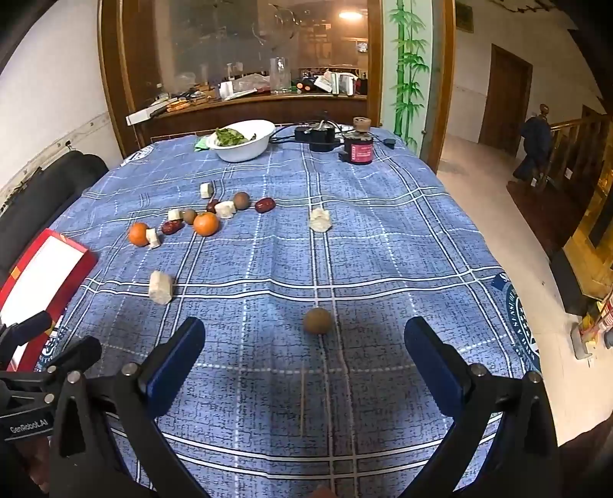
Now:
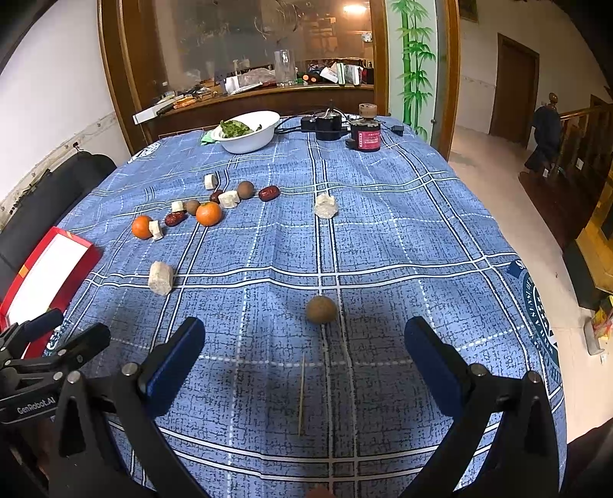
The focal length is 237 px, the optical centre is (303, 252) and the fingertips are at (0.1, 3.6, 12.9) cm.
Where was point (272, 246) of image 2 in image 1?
[270, 259]
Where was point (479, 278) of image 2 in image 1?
[464, 291]
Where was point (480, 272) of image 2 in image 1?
[466, 285]
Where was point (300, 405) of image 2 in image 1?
[302, 409]
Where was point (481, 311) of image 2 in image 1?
[466, 321]
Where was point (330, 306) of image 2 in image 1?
[327, 317]
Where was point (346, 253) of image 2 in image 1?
[340, 267]
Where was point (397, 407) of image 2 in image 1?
[390, 410]
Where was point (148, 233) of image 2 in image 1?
[145, 240]
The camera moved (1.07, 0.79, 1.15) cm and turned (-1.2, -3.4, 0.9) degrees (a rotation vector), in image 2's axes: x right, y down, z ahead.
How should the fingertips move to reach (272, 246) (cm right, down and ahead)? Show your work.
Match in image 1: (270, 259)
Lens distortion: small
Corrected for the turn = (270, 259) rotated by (1.2, 3.4, -0.9) degrees = (284, 254)
Shift in x = 284 - 272 = 12 px
Pixels from centre = 284 - 303 = -19 px
Depth = (focal length · move right - pixels from centre · move ahead) / shift = (237 · 1.07 - (-19) · 1.15) / 12 = (253.59 - (-21.85)) / 12 = 275.44 / 12 = 23.0 cm
Right of the camera = (x - centre x) · depth / focal length = (272 - 303) · 23.0 / 237 = -3.0 cm
Down from the camera = (y - centre y) · depth / focal length = (246 - 252) · 23.0 / 237 = -0.6 cm
From the fingertips = (right, down, depth) - fingertips = (-3.0, -0.6, 23.0) - (0.1, 3.6, 12.9) = (-3.1, -4.2, 10.1) cm
Between the fingers? no
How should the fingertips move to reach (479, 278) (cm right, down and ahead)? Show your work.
Match in image 1: (464, 291)
Lens distortion: too large to triangulate
Estimated depth ≈ 17.0 cm
Right of the camera ≈ 15.9 cm
Down from the camera ≈ 2.3 cm
From the fingertips = (right, down, depth) - fingertips = (15.9, 2.3, 17.0) - (0.1, 3.6, 12.9) = (15.8, -1.3, 4.1) cm
Between the fingers? no
